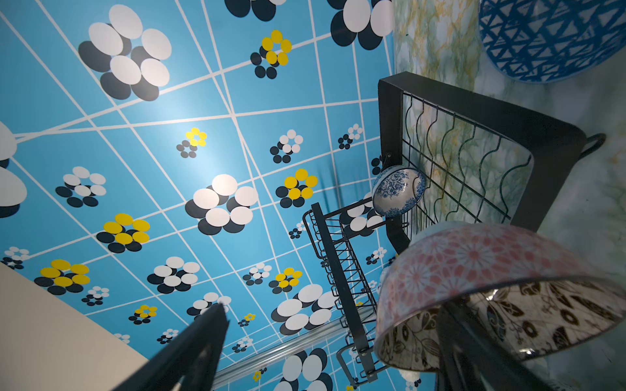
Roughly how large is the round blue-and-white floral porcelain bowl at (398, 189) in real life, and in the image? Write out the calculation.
Actual span ≈ 11.3 cm
Opposite edges: (384, 216), (409, 167)
Span in the image = √((409 - 384)² + (216 - 167)²) = 55 px
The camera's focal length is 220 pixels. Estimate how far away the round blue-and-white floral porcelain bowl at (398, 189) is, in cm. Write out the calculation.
Distance = focal length × actual span / span in the image = 220 × 11.3 / 55 = 45.2 cm
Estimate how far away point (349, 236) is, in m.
0.718
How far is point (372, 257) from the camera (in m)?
0.803
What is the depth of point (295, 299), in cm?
80.1
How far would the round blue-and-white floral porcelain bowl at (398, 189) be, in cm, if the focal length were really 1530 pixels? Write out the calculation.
Distance = focal length × actual span / span in the image = 1530 × 11.3 / 55 = 314.3 cm
